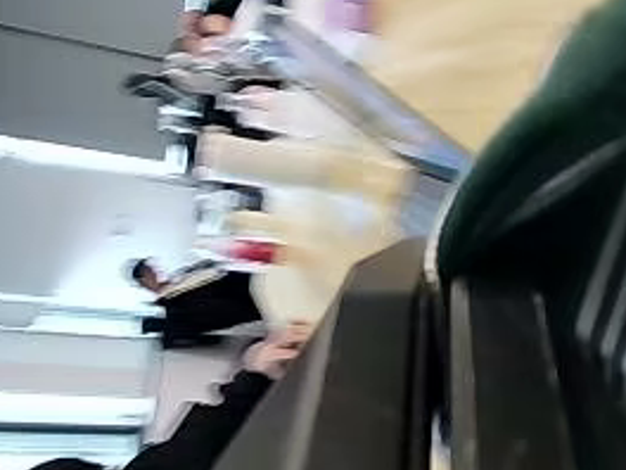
(1) In this picture, how far from the camera is the point at [413, 376]?
Solution: 6.8 centimetres
(2) Tell me the distance from the camera to the point at [503, 153].
Solution: 8.0 centimetres
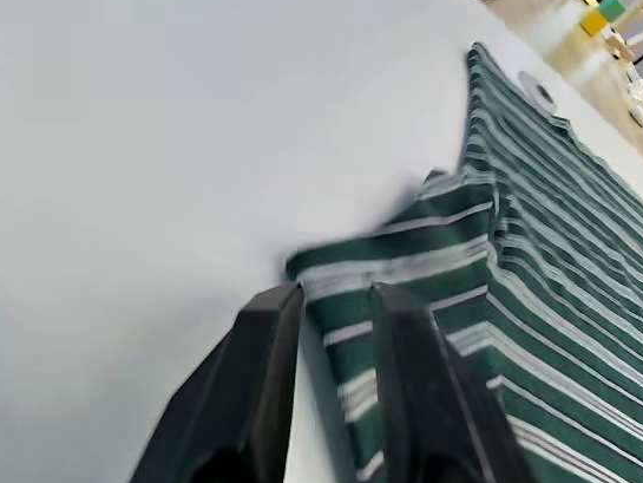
(3) In this picture, how far from the camera is the point at [347, 474]?
Solution: 11.7 centimetres
(4) Tell me the distance from the camera to the point at [467, 41].
Solution: 35.6 centimetres
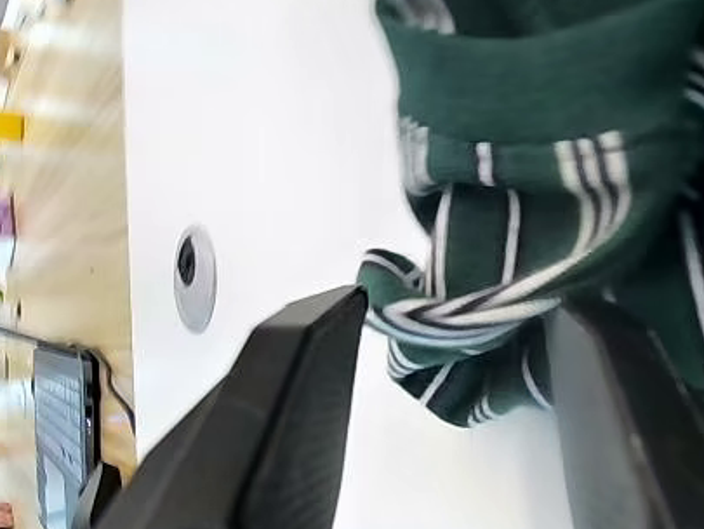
(5) In this picture, how far from the camera is the point at [329, 352]?
Solution: 7.9 centimetres
(6) Tell me the distance from the camera to the point at [172, 300].
Solution: 36.6 centimetres
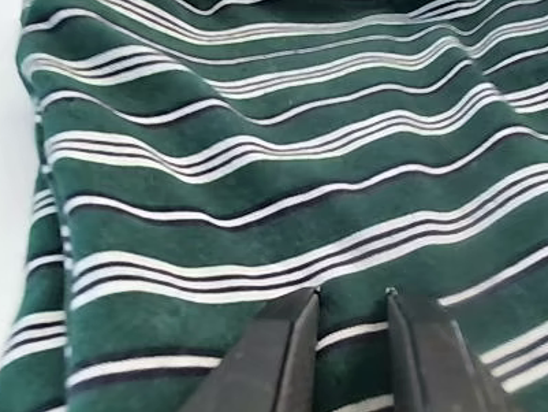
(7) In this picture, how far from the camera is the point at [204, 301]?
Solution: 9.5 centimetres
(8) Tell me the distance from the camera to the point at [228, 268].
Solution: 10.3 centimetres
